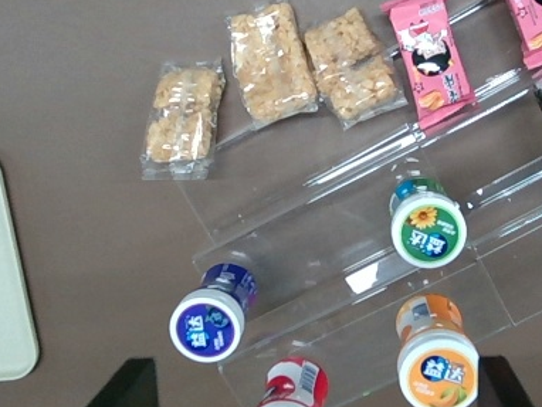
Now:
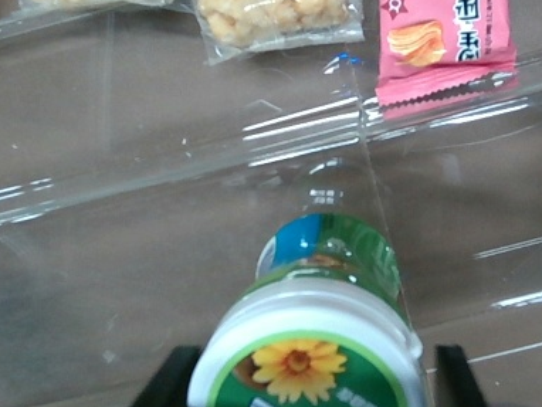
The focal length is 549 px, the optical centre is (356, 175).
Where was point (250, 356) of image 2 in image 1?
[409, 217]
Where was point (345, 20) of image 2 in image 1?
[398, 97]
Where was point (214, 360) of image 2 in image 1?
[398, 220]
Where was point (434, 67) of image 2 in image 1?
[441, 108]
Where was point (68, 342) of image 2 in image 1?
[290, 284]
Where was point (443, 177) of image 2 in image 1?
[458, 155]
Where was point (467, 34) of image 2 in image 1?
[451, 92]
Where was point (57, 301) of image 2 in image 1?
[280, 264]
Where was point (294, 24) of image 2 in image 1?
[376, 104]
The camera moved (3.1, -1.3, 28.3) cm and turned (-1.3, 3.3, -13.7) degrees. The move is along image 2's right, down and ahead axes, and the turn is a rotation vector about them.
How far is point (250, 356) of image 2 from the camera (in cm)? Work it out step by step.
Same point in image 1: (409, 217)
Lens distortion: small
Without the rotation = (409, 217) rotated by (1.3, -3.3, 13.7) degrees = (368, 212)
Parallax in y = 212 - 356 = -144 px
Pixels from centre = 212 - 175 = 37 px
Depth = (focal length × move down - pixels from centre × move ahead) / parallax = (549 × (-1.3) - 37 × 28.3) / (-144) = (-713.7 - 1047.1) / (-144) = -1760.8 / (-144) = 12.2 cm
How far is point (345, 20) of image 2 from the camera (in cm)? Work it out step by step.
Same point in image 1: (398, 97)
Lens distortion: small
Without the rotation = (398, 97) rotated by (1.3, -3.3, 13.7) degrees = (385, 93)
Parallax in y = 93 - 20 = 73 px
Pixels from centre = 93 - 175 = -82 px
Depth = (focal length × move down - pixels from centre × move ahead) / parallax = (549 × (-1.3) - (-82) × 28.3) / 73 = (-713.7 - (-2320.6)) / 73 = 1606.9 / 73 = 22.0 cm
